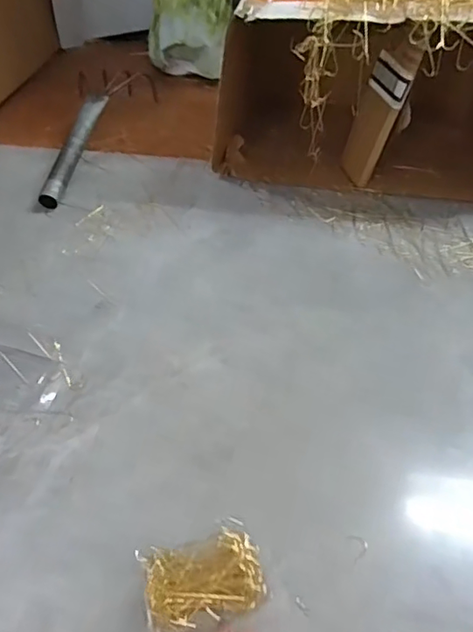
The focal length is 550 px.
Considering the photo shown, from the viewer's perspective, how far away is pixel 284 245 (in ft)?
1.959

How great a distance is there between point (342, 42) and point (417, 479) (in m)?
0.400

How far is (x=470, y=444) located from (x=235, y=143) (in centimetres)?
44.9

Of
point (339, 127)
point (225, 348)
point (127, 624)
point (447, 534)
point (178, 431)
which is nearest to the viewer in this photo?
point (127, 624)

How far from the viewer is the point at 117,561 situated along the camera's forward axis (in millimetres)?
372

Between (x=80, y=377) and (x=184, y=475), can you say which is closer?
(x=184, y=475)

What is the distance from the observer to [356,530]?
0.398 metres

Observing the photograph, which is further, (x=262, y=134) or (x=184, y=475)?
(x=262, y=134)

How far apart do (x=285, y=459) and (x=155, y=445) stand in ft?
0.335

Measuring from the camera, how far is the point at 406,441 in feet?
1.462

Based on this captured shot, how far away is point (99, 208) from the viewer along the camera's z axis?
636 mm

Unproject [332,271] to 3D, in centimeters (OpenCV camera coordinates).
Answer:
(9.9, -4.6, 57.2)

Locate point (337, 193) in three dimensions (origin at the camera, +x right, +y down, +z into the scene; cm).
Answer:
(12.1, -14.7, 66.1)

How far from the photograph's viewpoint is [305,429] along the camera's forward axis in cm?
45.2

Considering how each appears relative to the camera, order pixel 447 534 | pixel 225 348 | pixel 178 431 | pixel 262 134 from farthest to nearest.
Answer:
pixel 262 134, pixel 225 348, pixel 178 431, pixel 447 534

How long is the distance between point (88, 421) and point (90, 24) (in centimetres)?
81.5

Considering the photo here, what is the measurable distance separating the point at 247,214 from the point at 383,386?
261 millimetres

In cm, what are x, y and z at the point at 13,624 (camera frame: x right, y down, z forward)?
(-14.1, 19.4, 34.7)

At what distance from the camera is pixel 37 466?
1.371 feet

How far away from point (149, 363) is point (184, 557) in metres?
0.176

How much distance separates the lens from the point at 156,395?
465 millimetres

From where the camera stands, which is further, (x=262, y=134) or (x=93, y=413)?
(x=262, y=134)

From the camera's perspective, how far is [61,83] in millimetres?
862
